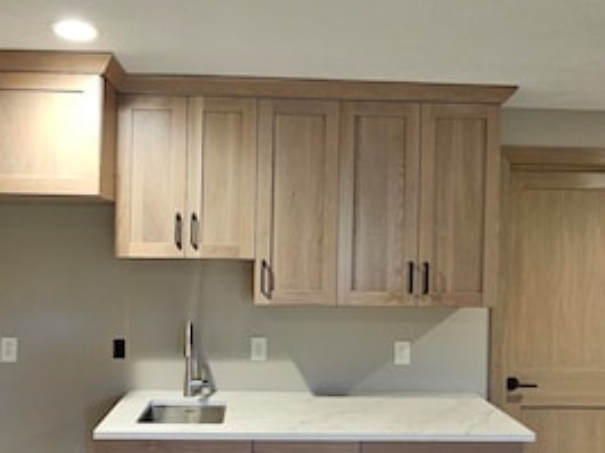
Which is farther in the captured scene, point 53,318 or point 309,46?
point 53,318

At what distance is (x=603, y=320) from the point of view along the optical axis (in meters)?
3.20

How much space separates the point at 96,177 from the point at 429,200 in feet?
4.36

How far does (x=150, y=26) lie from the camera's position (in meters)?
2.01

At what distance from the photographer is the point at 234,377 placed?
3.00m

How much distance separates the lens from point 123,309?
117 inches

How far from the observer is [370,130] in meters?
2.71

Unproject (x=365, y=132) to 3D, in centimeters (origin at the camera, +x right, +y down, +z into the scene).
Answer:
(26, -38, 271)

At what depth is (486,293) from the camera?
2741 mm

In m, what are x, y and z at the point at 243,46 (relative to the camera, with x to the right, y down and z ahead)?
(-0.20, -0.60, 2.20)

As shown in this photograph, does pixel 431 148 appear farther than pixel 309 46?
Yes

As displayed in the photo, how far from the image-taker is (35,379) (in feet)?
9.60

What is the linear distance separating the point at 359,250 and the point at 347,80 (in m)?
0.69

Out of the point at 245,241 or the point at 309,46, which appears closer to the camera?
the point at 309,46

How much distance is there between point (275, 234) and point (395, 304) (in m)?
0.58

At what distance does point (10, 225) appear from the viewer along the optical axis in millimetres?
2913

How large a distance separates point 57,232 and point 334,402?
1.47 metres

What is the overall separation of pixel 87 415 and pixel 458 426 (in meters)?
1.65

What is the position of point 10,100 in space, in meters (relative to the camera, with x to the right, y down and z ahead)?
(-1.07, -0.46, 2.34)

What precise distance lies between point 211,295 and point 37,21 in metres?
1.45

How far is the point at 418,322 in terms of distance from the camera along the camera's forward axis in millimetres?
3074
